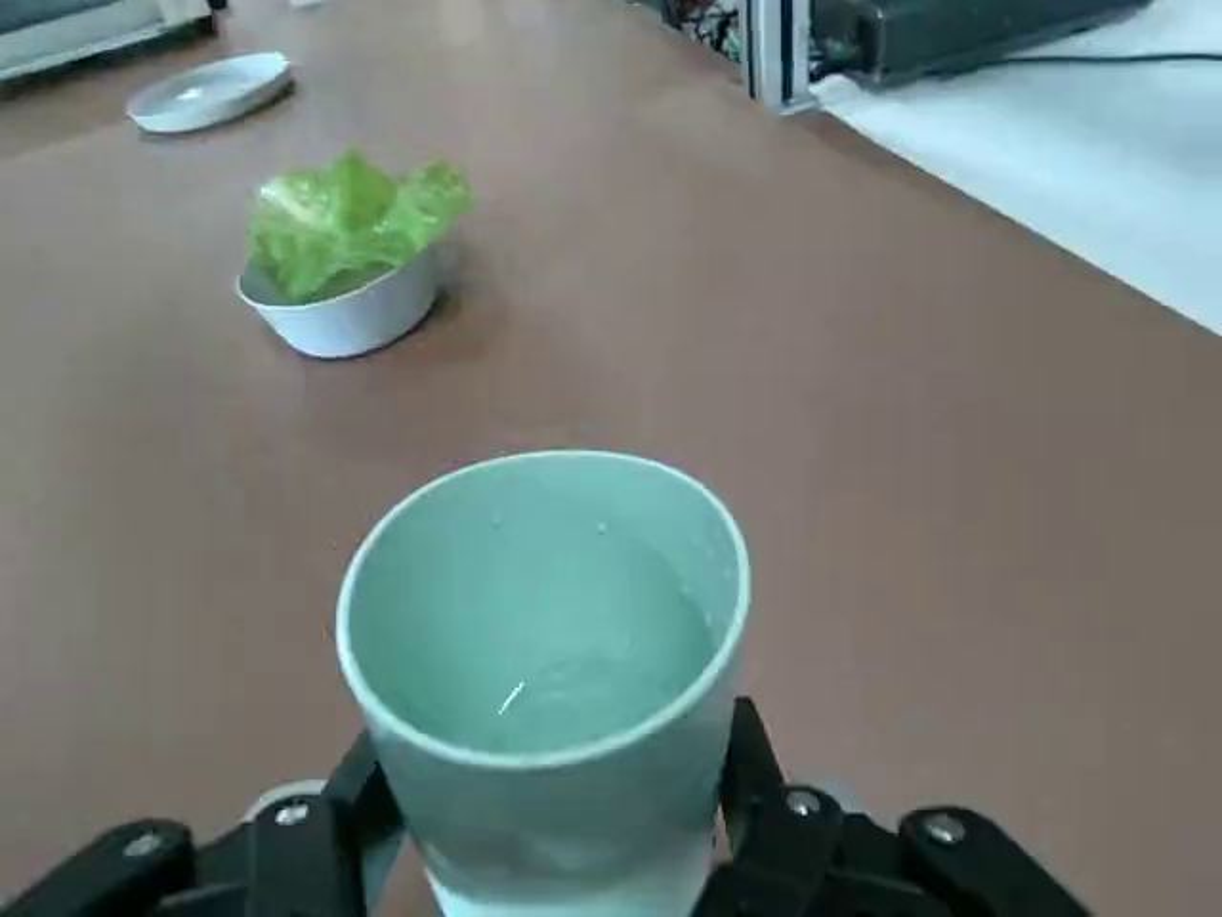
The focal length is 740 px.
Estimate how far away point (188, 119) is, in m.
0.773
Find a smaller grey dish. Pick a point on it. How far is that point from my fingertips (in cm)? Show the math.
Where the fingertips would meet: at (572, 720), depth ≈ 15.6 cm
Smaller grey dish: at (348, 329), depth ≈ 41.6 cm
Ahead = object depth - fingertip depth = 41.6 - 15.6 = 26.0 cm
Right of the fingertips ≈ -14.1 cm
Down from the fingertips ≈ -12.9 cm
Straight-line distance = √(ahead² + right² + down²) = √(26.0² + (-14.1)² + (-12.9)²) = 32.3 cm
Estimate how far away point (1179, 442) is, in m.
0.297
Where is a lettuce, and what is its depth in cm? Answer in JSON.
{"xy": [344, 220], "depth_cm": 44.1}
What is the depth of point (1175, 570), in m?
0.260
